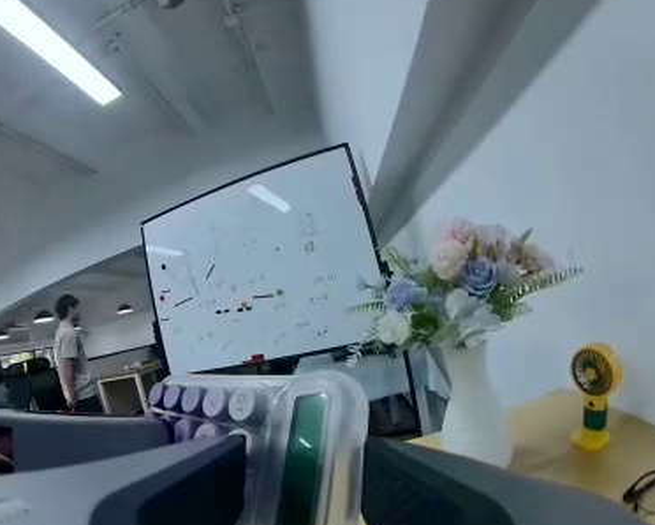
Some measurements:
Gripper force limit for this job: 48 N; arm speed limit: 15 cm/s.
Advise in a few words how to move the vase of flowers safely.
Grip the vase gently, keep upright.

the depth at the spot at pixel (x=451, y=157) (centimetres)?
Around 74.5 cm.

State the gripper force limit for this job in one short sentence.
The gripper force limit is 48 N.

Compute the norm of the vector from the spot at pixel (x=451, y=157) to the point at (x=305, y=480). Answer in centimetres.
Around 85.9 cm.

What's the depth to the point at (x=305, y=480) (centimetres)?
Around 7.3 cm.

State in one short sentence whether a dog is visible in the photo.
No, there is no dog visible in the photo.

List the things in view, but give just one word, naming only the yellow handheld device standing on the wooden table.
Fan

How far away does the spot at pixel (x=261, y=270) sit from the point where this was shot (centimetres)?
Around 115.7 cm.

